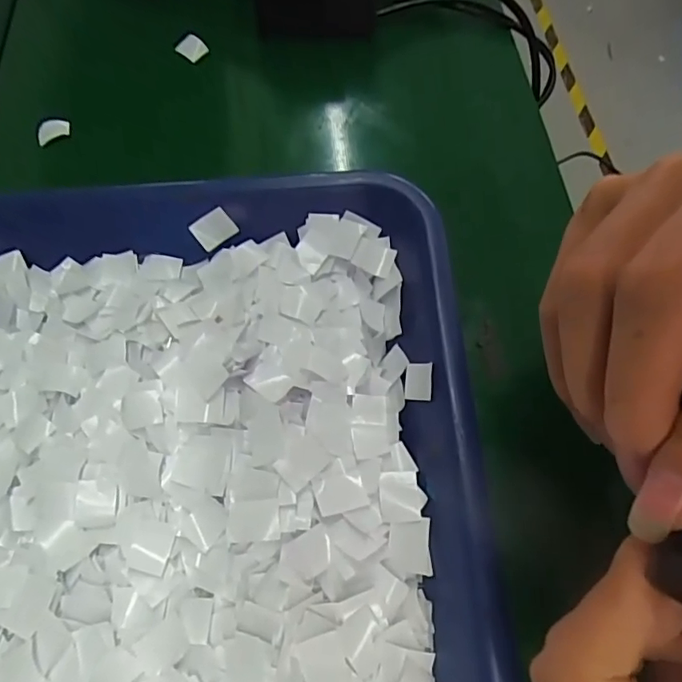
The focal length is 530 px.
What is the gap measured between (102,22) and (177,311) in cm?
31.5

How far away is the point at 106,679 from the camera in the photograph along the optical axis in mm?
186

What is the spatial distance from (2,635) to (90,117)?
0.46 m

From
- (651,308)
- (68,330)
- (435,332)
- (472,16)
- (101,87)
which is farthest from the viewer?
(101,87)

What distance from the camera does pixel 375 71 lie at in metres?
0.38

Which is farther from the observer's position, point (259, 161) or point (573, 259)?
point (259, 161)

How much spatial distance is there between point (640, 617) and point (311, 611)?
4.37 inches

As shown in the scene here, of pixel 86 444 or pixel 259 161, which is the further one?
pixel 259 161

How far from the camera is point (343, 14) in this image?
336 millimetres

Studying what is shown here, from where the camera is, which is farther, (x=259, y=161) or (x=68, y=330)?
(x=259, y=161)

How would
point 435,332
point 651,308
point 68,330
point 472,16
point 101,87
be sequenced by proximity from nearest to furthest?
point 651,308, point 435,332, point 68,330, point 472,16, point 101,87

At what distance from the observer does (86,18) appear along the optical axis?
0.42 m

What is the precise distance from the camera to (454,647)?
7.34 inches

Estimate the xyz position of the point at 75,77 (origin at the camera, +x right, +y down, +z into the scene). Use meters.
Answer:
(-0.236, -0.235, 0.468)

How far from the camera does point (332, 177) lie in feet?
0.84

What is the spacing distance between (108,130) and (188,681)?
499 mm

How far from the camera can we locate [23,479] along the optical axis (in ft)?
0.72

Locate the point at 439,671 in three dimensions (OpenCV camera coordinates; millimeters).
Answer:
(34, 116, 185)

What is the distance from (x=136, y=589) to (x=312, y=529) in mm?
70

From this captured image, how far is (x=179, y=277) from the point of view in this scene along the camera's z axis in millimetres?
267

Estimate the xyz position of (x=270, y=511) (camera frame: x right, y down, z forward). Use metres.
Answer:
(-0.027, 0.065, 0.202)

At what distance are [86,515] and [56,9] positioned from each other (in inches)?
16.02

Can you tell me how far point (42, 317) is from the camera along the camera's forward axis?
0.26 metres
